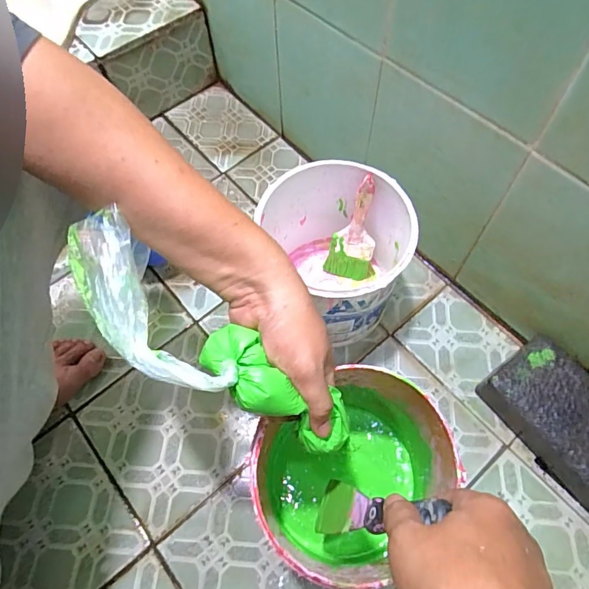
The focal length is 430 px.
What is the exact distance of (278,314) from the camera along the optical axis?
1.016 ft

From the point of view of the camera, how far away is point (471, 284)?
0.632m

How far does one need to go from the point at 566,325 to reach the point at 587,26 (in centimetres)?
33.8

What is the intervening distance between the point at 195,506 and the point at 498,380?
0.408 m

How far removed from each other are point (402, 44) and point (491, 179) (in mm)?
180

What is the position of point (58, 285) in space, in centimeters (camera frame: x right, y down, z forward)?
(-37.3, -1.4, 68.1)

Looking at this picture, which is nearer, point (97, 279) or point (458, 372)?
point (97, 279)

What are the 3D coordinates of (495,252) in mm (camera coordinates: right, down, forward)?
(263, -55, 566)

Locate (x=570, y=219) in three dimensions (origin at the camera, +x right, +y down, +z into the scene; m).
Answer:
(0.285, -0.077, 0.445)

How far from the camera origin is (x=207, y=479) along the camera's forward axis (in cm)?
54.9

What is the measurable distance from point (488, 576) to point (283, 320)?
186mm

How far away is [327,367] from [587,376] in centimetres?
40.2

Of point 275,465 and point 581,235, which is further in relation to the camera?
point 275,465

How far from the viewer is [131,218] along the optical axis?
0.991ft

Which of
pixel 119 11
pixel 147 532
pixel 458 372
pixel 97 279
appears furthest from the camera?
pixel 119 11

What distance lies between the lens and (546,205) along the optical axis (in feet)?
1.489

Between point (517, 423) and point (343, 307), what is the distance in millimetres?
296

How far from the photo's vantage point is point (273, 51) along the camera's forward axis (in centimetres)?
69.8

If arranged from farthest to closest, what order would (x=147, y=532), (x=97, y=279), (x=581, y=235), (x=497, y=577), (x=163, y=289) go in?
(x=163, y=289), (x=147, y=532), (x=581, y=235), (x=97, y=279), (x=497, y=577)

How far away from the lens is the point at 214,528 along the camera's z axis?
52.4 centimetres

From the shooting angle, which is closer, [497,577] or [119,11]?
[497,577]

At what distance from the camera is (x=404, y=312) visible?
2.127 feet

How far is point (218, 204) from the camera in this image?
304mm
